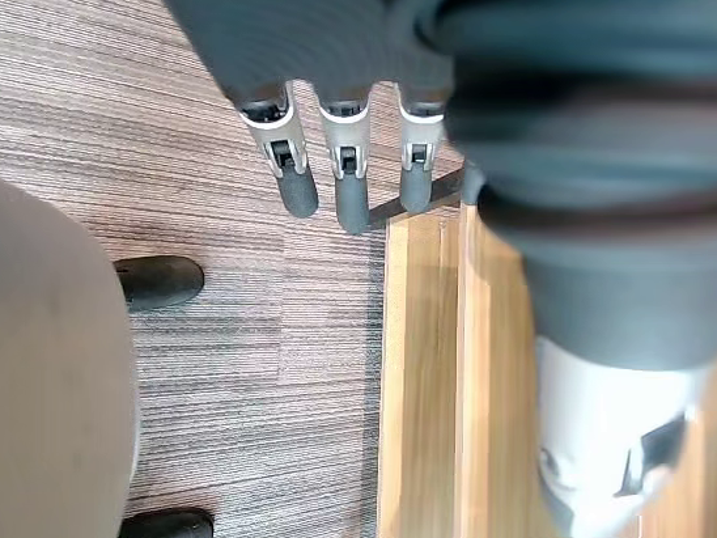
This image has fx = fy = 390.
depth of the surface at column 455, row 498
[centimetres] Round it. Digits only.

37

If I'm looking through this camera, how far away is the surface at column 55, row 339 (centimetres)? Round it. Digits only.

14

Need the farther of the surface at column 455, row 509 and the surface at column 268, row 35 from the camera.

surface at column 455, row 509

